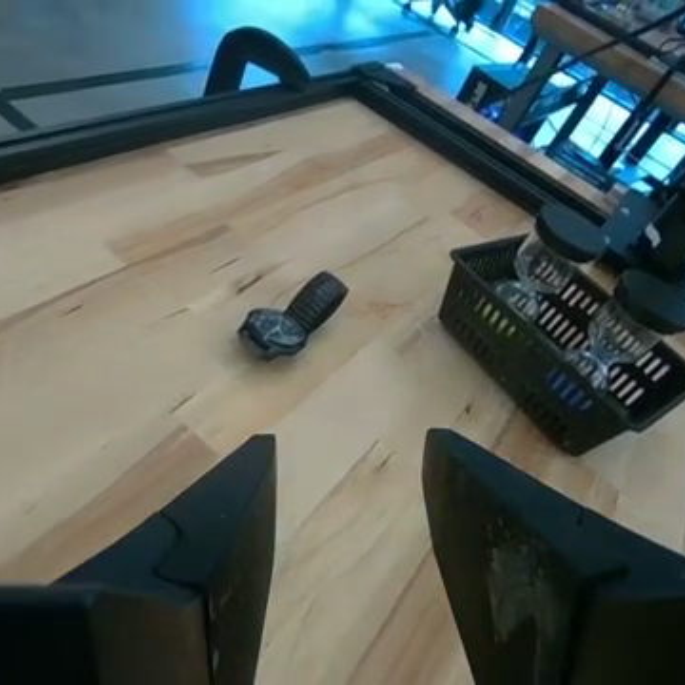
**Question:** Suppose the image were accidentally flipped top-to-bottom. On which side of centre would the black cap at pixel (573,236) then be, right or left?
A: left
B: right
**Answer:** B

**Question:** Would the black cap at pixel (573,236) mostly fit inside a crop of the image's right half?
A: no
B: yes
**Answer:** B

